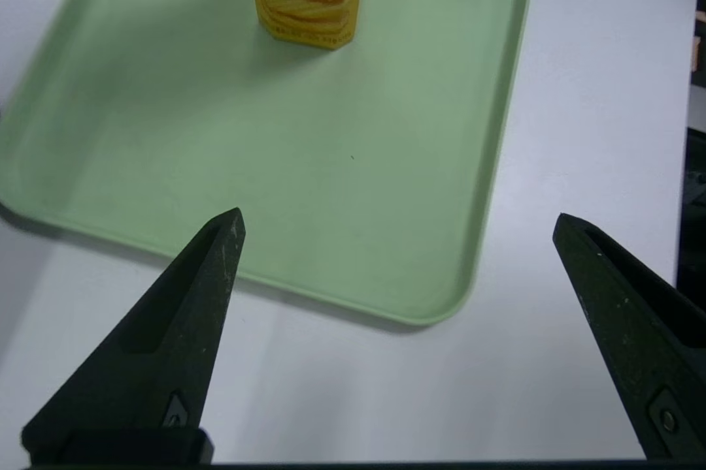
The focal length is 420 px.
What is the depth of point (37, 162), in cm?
22.8
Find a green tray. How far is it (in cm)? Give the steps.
Position in the image: (180, 119)
Edge pixels: (27, 74), (494, 167)
Apparent size = sqrt((494 - 27)**2 + (167 - 74)**2) = 476 px
Actual size ~ 27.5 cm
Depth = focal length * actual size / apparent size = 420 * 27.5 / 476 = 24.3 cm
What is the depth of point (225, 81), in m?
0.254
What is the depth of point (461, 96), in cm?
27.8
